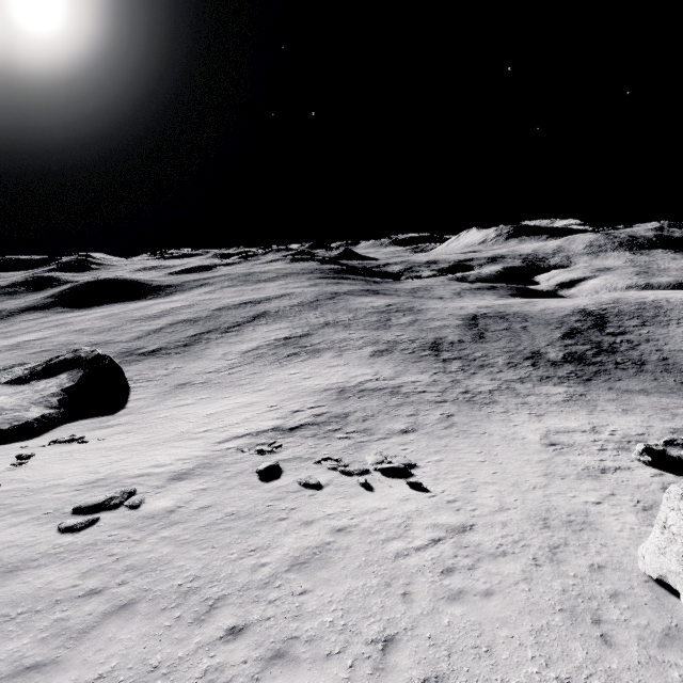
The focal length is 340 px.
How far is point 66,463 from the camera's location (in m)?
17.8

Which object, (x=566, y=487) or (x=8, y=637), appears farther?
(x=566, y=487)

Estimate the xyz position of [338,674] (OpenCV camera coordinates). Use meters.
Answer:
(-0.05, 6.34, 6.49)

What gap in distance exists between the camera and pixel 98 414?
104 ft

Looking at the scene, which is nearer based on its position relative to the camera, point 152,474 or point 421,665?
point 421,665

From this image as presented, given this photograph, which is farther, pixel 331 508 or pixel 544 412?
pixel 544 412

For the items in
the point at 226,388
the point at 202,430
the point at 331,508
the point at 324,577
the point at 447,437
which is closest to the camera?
the point at 324,577

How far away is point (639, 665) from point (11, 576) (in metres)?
14.9

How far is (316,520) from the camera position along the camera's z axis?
11617 mm

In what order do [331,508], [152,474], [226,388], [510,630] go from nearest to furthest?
1. [510,630]
2. [331,508]
3. [152,474]
4. [226,388]

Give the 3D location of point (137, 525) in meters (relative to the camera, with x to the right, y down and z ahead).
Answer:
(-6.94, 6.25, 11.59)

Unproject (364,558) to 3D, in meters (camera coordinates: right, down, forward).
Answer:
(0.65, 6.12, 9.62)

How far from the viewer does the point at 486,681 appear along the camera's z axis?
6.31m

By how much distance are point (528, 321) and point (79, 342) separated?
82.5 meters

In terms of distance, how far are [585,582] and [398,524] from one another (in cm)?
502

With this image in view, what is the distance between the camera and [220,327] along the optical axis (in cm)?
6881

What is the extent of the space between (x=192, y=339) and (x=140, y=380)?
58.7 ft

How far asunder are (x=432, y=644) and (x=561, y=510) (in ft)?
25.4

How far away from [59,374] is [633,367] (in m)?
63.0

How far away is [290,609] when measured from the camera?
26.2ft

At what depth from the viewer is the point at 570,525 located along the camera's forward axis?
11.1 metres

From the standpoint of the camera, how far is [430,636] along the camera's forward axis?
23.7 feet

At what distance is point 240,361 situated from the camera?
47688 millimetres
